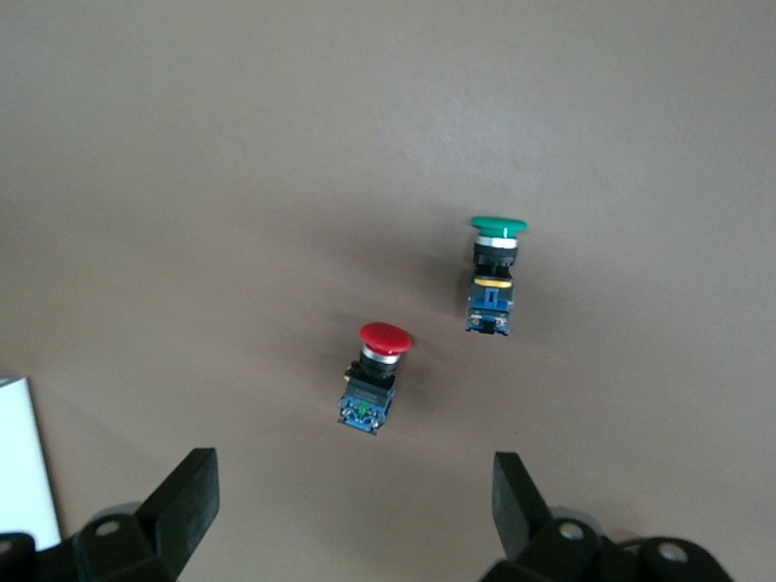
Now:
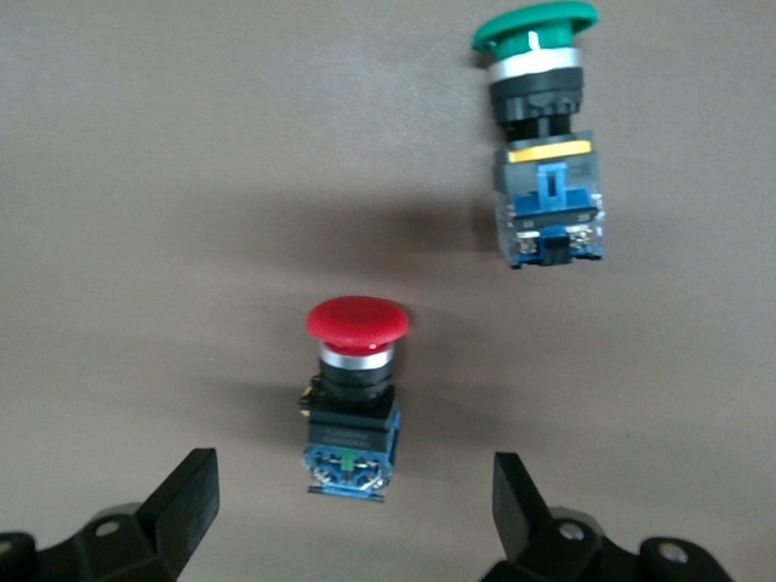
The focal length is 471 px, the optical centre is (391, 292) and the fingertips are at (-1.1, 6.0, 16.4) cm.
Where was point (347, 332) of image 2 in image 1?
[379, 341]
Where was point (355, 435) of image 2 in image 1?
[371, 396]
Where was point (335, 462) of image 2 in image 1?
[356, 408]
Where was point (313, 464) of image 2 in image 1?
[343, 407]
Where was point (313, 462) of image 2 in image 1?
[344, 405]
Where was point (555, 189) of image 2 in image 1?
[492, 299]
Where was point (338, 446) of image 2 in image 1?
[360, 399]
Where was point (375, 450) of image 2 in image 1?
[379, 405]
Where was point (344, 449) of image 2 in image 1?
[363, 402]
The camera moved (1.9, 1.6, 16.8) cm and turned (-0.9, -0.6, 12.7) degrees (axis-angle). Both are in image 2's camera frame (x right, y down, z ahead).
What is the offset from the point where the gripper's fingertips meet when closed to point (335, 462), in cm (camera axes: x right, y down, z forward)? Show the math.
In image 1: (356, 408)
Lens distortion: small
Without the rotation = (356, 408) rotated by (0.9, 0.6, -12.7) degrees = (386, 404)
Parallax in y = 404 - 462 = -58 px
Pixels from centre = 404 - 292 = 112 px
Depth = (focal length * move down - pixels from centre * move ahead) / parallax = (471 * 1.6 - 112 * 16.8) / (-58) = (753.6 - 1881.6) / (-58) = -1128 / (-58) = 19.4 cm
Right of the camera = (x - centre x) * depth / focal length = (335 - 391) * 19.4 / 471 = -2.3 cm
Down from the camera = (y - centre y) * depth / focal length = (462 - 292) * 19.4 / 471 = 7.0 cm
From the fingertips = (right, down, depth) - fingertips = (-2.3, 7.0, 19.4) - (-1.1, 6.0, 16.4) = (-1.2, 1.0, 3.0) cm
Is that point where the fingertips would close? no
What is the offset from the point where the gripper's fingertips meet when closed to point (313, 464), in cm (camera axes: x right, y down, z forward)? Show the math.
In image 1: (343, 407)
Lens distortion: small
Without the rotation = (343, 407) rotated by (0.9, 0.6, -12.7) degrees = (374, 406)
Parallax in x = 374 - 313 = 61 px
Pixels from centre = 374 - 391 = -17 px
Depth = (focal length * move right - pixels from centre * move ahead) / parallax = (471 * 1.9 - (-17) * 16.8) / 61 = (894.9 - (-285.6)) / 61 = 1180.5 / 61 = 19.4 cm
Right of the camera = (x - centre x) * depth / focal length = (313 - 391) * 19.4 / 471 = -3.2 cm
Down from the camera = (y - centre y) * depth / focal length = (464 - 292) * 19.4 / 471 = 7.1 cm
From the fingertips = (right, down, depth) - fingertips = (-3.2, 7.1, 19.4) - (-1.1, 6.0, 16.4) = (-2.1, 1.1, 3.0) cm
Is that point where the fingertips would close? no
